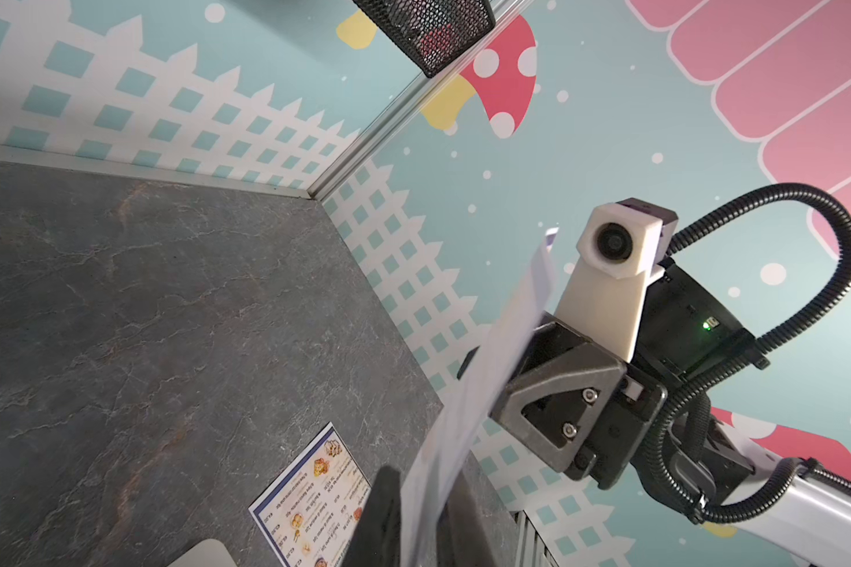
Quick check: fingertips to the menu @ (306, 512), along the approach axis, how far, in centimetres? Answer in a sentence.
The forward offset of the menu @ (306, 512) from the gripper's fingertips along the gripper's axis is 18.4 centimetres.
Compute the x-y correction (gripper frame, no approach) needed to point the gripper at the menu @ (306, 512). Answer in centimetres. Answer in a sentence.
To center the menu @ (306, 512) on the tool axis, the gripper moves 10.8 centimetres left and 29.7 centimetres down.
